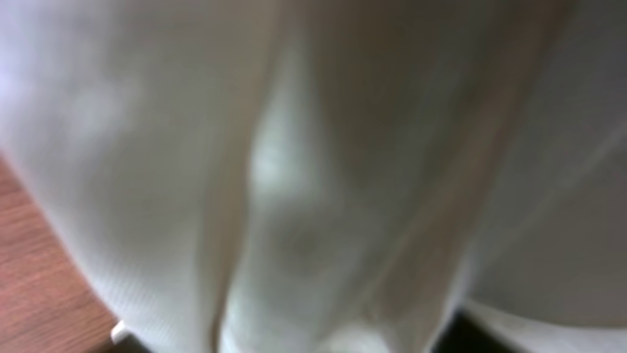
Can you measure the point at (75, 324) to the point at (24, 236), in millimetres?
73 mm

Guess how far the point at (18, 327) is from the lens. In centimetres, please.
18.6 cm

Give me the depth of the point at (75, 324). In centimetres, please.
19.4 cm

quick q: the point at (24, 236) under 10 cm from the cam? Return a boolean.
false

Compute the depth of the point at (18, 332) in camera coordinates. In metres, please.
0.185 m

